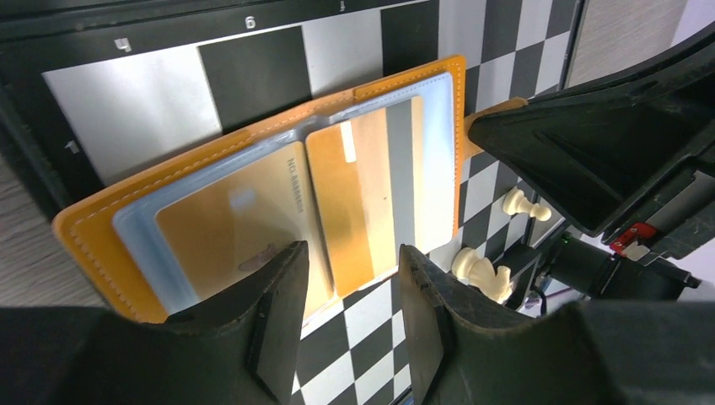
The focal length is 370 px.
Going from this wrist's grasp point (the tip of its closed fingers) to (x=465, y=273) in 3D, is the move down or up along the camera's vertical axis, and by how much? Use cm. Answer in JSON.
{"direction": "down", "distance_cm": 3.3}

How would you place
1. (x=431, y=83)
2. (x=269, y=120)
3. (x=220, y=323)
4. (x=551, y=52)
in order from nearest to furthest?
(x=220, y=323), (x=269, y=120), (x=431, y=83), (x=551, y=52)

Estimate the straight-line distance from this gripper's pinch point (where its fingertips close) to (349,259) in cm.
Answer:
1.8

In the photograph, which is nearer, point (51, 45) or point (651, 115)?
point (51, 45)

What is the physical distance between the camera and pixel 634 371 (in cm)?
3.0

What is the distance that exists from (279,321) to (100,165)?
6.4cm

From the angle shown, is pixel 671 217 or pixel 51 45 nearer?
pixel 51 45

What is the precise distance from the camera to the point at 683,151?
4.96 inches

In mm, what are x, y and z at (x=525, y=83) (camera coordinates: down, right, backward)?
(-77, 109, -234)

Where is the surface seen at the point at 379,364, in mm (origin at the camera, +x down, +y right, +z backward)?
(112, 15, -253)

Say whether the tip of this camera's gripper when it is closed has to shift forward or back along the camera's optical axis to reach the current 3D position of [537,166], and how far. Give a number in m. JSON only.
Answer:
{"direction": "forward", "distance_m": 0.031}

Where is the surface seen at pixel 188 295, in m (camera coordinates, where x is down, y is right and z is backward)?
(0.031, -0.056, -0.120)

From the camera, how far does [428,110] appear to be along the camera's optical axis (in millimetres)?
157

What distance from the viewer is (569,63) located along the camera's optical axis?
0.265m

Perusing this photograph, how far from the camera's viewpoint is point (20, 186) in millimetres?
105

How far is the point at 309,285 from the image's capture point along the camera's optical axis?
0.512 ft

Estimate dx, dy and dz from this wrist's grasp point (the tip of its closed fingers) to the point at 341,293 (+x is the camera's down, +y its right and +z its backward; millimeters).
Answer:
(24, -5, -23)

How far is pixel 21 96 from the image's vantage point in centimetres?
8.3

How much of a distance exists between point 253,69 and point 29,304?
4.16 inches

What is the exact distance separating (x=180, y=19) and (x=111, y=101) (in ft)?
0.093

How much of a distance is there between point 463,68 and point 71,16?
0.473 ft

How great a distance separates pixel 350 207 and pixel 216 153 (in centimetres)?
6.0

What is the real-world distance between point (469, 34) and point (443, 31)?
0.069 feet

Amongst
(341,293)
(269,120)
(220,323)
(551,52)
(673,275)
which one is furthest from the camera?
(673,275)

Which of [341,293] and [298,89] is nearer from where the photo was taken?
[298,89]

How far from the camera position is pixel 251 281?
99mm

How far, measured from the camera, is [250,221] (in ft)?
0.412
